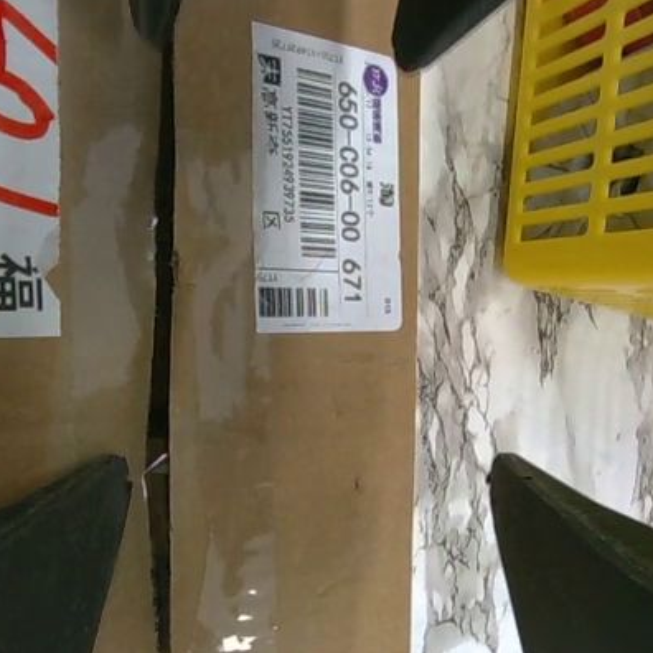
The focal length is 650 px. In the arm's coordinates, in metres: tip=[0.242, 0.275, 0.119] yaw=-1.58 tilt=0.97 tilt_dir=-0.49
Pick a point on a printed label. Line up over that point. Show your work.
Printed label: at (327, 94)
Where the gripper would land: (272, 463)
Gap right in the image ≈ 0.016 m
Gap up in the image ≈ 0.092 m
Image right, in the arm's axes = (cos(yaw), sin(yaw)) = (cos(-1.58), sin(-1.58)) = (-0.009, -1.000)
Image up, in the arm's axes = (-sin(yaw), cos(yaw)) = (1.000, -0.009)
Move = gap right × image right + gap up × image up = 0.016 × (-0.009, -1.000) + 0.092 × (1.000, -0.009) = (0.092, -0.017) m
New position = tip + move = (0.242, 0.275) + (0.092, -0.017) = (0.334, 0.258) m
Length of the move = √(0.092² + (-0.017)²) = 0.094 m
Lined up before moving (within 0.02 m)? 0.094 ≥ 0.02, so no
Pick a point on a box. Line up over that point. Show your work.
Box: at (286, 518)
Where the gripper would land: (272, 463)
Gap right in the image ≈ 0.003 m
Gap up in the image ≈ -0.015 m
Image right, in the arm's axes = (cos(yaw), sin(yaw)) = (cos(-1.58), sin(-1.58)) = (-0.009, -1.000)
Image up, in the arm's axes = (-sin(yaw), cos(yaw)) = (1.000, -0.009)
Move = gap right × image right + gap up × image up = 0.003 × (-0.009, -1.000) + (-0.015) × (1.000, -0.009) = (-0.015, -0.003) m
New position = tip + move = (0.242, 0.275) + (-0.015, -0.003) = (0.227, 0.272) m
Length of the move = √((-0.015)² + (-0.003)²) = 0.015 m
Lined up before moving (within 0.02 m)? 0.015 < 0.02, so yes
